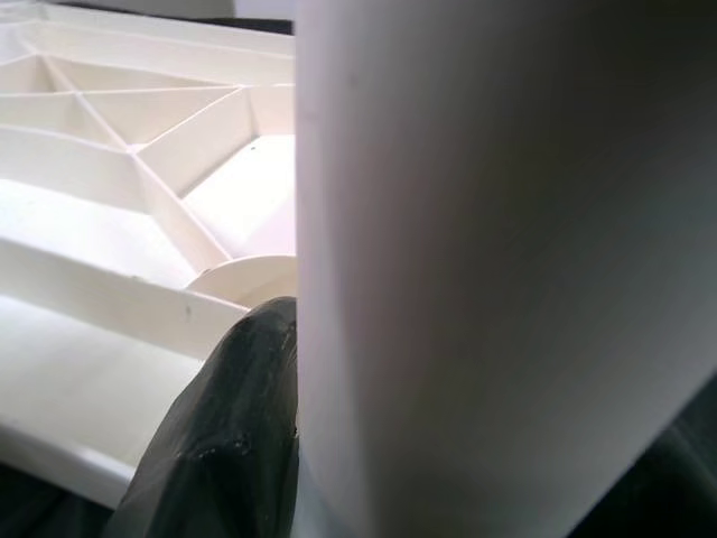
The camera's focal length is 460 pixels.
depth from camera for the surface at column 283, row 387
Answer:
about 65 millimeters
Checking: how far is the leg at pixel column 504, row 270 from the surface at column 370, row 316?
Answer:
about 17 millimeters
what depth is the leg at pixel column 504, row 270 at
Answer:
about 51 millimeters
